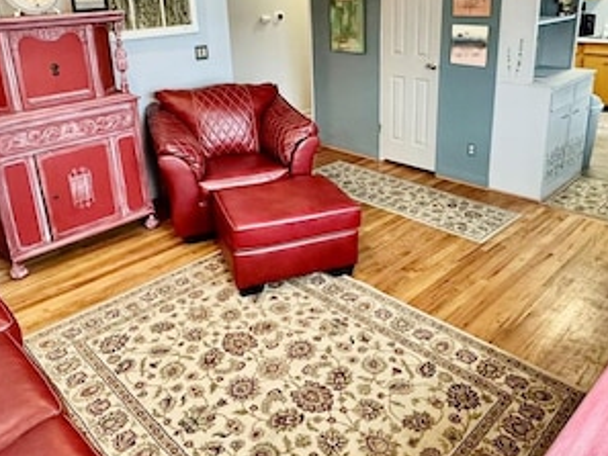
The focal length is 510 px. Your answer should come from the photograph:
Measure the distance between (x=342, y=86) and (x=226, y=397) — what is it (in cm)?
340

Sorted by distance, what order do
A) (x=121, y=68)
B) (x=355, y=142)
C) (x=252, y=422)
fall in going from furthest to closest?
(x=355, y=142) → (x=121, y=68) → (x=252, y=422)

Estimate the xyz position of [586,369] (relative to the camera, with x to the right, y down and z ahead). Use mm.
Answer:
(1197, 570, 2220)

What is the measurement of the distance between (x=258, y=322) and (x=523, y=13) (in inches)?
107

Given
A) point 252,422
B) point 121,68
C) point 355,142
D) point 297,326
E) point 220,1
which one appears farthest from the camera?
point 355,142

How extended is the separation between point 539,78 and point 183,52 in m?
2.70

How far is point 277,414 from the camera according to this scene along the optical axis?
210cm

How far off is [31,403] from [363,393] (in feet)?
3.94

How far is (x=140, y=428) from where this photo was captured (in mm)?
2091

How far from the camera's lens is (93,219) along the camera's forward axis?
3255 mm

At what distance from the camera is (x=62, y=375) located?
236 cm

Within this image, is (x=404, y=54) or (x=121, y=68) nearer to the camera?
(x=121, y=68)

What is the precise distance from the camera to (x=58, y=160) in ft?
9.83

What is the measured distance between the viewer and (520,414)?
2033mm

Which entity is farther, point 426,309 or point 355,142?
point 355,142

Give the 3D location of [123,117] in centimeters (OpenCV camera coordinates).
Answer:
(-114, -73, 321)

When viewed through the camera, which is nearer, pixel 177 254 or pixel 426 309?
pixel 426 309

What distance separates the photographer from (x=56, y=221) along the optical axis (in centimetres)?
310

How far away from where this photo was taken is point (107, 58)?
3211 mm

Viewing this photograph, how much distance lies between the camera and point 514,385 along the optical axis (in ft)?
7.08

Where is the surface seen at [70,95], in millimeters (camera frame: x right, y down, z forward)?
(-1410, -832, 3049)

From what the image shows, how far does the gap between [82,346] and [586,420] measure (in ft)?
7.19

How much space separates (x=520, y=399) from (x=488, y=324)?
0.48 metres
